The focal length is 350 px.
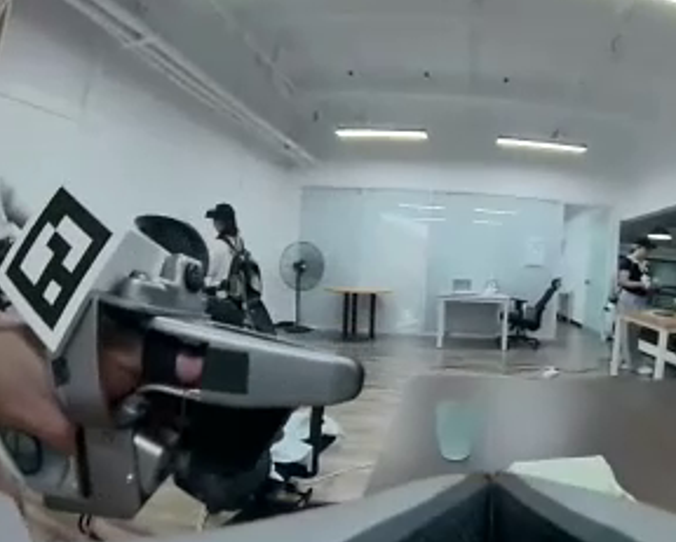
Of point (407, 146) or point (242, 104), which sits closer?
point (242, 104)

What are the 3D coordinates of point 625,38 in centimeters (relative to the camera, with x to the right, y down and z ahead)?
(264.0, -256.5, 247.8)

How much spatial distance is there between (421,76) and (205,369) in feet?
17.08

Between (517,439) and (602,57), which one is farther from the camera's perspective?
(602,57)

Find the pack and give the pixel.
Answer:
[559, 472]

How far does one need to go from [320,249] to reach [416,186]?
1.86 meters

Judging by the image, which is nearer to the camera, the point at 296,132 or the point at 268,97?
the point at 268,97

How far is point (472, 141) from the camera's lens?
17.129ft

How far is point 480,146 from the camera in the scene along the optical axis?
17.014 feet

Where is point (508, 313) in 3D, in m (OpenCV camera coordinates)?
(2.335, 0.589, 4.538)

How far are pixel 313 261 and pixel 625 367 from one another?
4778 millimetres

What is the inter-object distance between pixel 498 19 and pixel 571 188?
295.8cm

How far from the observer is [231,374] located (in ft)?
0.58

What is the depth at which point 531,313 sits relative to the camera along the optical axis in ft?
14.46

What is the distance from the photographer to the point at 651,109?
336.8 cm

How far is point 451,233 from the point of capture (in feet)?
17.58

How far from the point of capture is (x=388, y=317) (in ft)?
18.73

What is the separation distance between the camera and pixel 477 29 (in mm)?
3264
